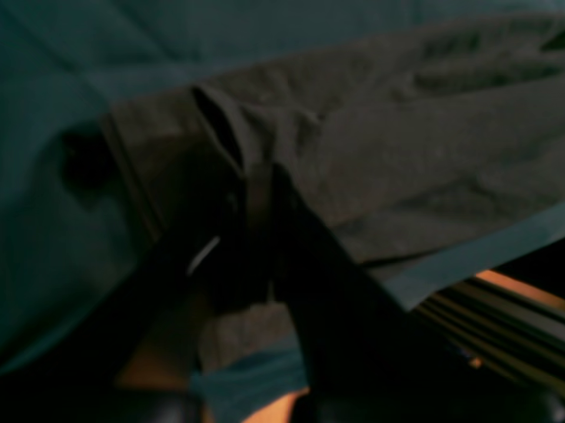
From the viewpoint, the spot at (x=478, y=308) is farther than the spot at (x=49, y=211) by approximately 0.195 m.
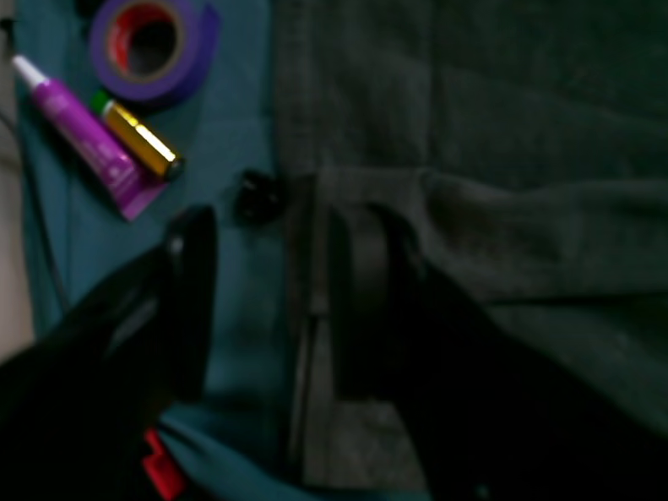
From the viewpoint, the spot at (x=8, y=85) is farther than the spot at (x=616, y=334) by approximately 0.033 m.
